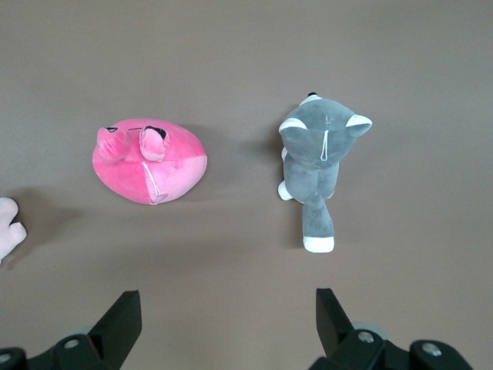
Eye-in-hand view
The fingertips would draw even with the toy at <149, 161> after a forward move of 29.3 cm.
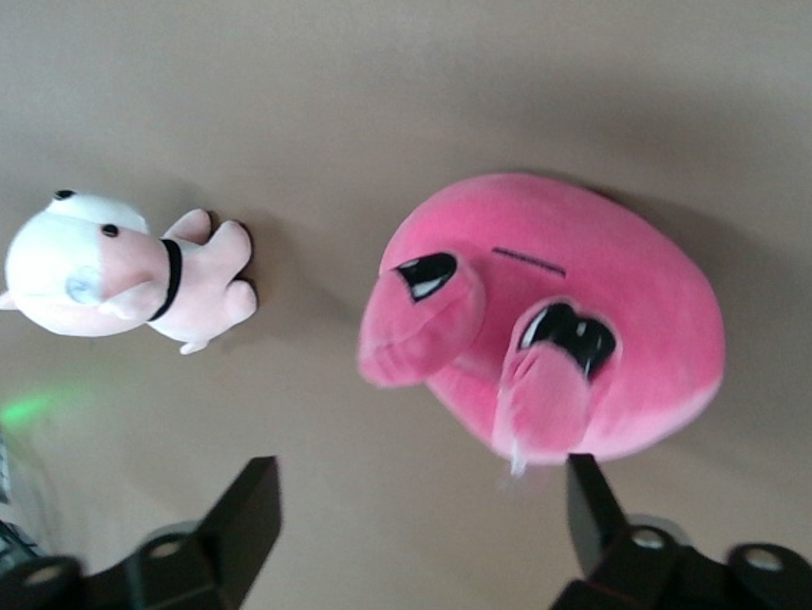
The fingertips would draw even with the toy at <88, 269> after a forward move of 24.0 cm.
